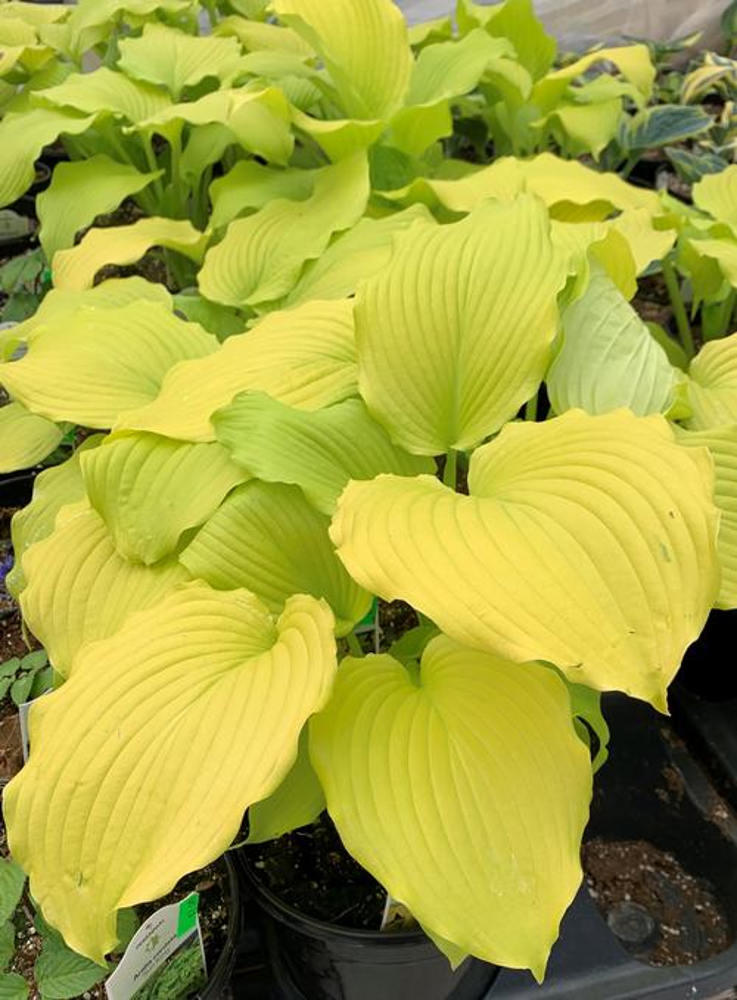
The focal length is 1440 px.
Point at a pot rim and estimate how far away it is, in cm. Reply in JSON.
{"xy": [319, 924], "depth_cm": 93.0}
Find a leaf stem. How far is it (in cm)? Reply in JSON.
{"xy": [678, 308], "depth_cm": 145.9}
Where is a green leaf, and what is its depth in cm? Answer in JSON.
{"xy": [552, 548], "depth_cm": 79.3}
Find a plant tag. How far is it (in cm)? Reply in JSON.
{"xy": [24, 725], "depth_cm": 95.2}
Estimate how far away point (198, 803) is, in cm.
77.8
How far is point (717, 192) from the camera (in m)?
1.443
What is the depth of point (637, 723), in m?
1.318
